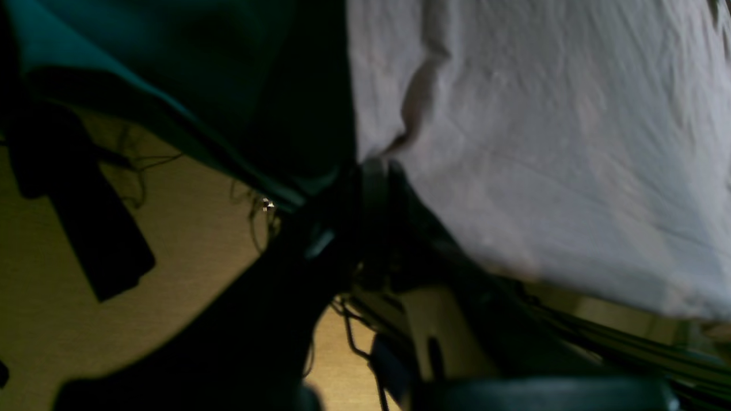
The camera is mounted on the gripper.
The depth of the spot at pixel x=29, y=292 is 68.2 centimeters.
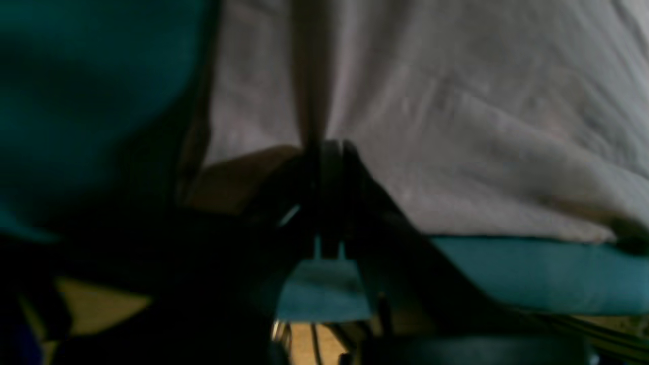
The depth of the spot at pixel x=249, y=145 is 11.1 centimeters.
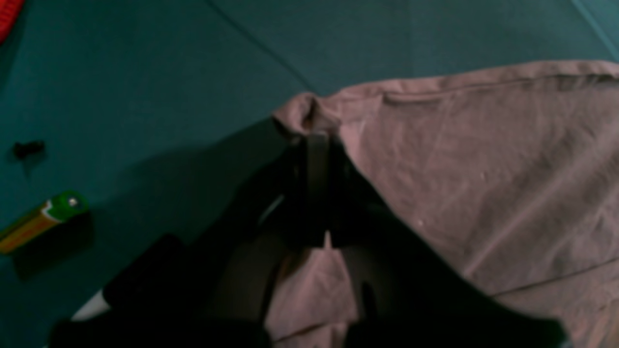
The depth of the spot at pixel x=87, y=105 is 13.8 centimeters.
